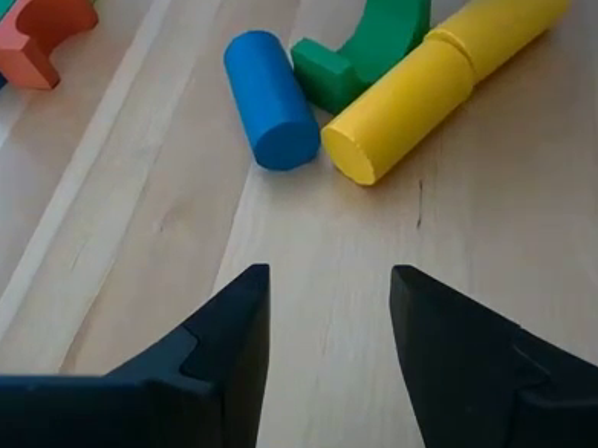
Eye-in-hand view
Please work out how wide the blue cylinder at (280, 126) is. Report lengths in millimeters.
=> 27
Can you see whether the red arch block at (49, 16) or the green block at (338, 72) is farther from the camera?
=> red arch block
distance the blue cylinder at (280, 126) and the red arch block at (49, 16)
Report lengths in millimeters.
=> 177
